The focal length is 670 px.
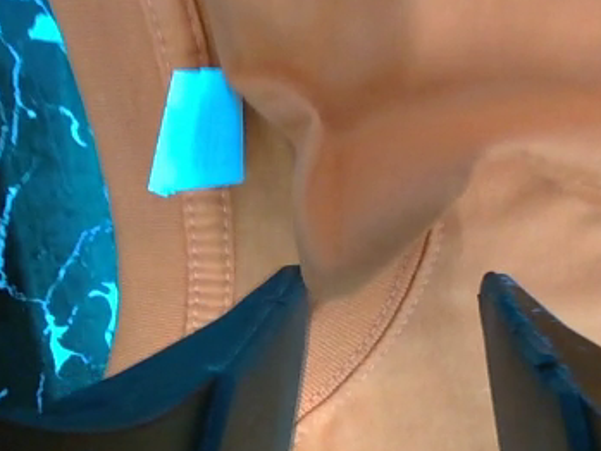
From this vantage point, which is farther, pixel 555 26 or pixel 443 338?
pixel 443 338

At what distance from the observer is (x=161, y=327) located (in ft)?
0.574

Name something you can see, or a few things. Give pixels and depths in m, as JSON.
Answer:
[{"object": "pale blue tag", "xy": [195, 129], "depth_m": 0.147}]

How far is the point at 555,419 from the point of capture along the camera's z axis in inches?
3.08

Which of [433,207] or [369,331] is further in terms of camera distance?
[369,331]

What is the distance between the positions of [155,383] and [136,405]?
0.010 m

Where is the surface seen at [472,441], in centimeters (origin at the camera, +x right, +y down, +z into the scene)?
(5.0, 6.3, 19.1)

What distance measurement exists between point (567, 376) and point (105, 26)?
0.390 feet

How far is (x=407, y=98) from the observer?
0.150 meters

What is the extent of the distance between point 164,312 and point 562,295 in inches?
4.06

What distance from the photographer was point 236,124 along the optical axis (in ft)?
0.495

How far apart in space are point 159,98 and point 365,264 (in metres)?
0.059

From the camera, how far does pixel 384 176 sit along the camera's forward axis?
14.2 cm

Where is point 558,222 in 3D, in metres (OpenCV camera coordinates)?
(0.066, -0.001, 0.165)

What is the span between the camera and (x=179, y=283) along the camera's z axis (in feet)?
0.561

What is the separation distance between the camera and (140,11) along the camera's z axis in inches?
5.87

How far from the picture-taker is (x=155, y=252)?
16.9cm
